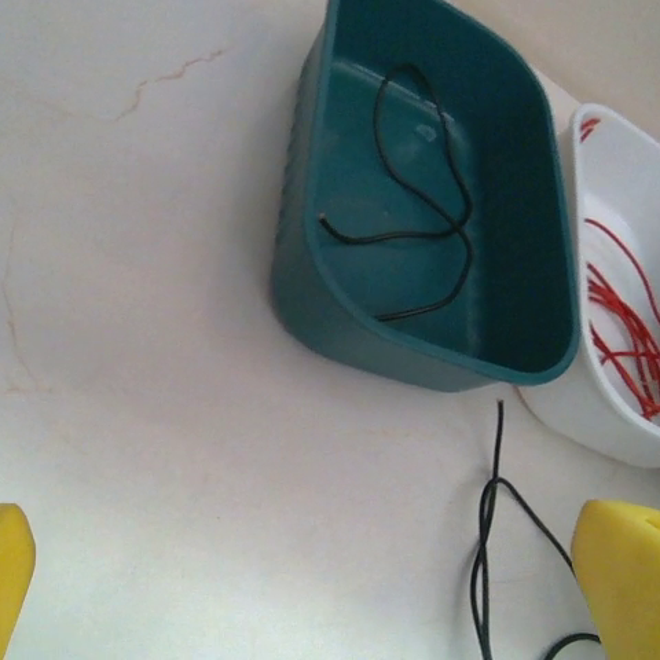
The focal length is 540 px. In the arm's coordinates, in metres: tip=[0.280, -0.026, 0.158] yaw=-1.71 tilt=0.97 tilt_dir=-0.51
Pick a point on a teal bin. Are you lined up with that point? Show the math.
Teal bin: at (506, 329)
Spot straight below the gripper: (131, 555)
Offset right in the picture ≈ 0.194 m
Offset up in the picture ≈ 0.122 m
Picture right, in the arm's axes = (cos(yaw), sin(yaw)) = (cos(-1.71), sin(-1.71)) = (-0.139, -0.990)
Picture up, in the arm's axes = (-sin(yaw), cos(yaw)) = (0.990, -0.139)
Move = offset right * picture right + offset up * picture up = 0.194 * (-0.139, -0.990) + 0.122 * (0.990, -0.139) = (0.094, -0.209) m
New position = tip + move = (0.280, -0.026) + (0.094, -0.209) = (0.374, -0.235) m
Length of the move = sqrt(0.094^2 + (-0.209)^2) = 0.229 m
Lined up (within 0.02 m)? 0.229 >= 0.02, so no
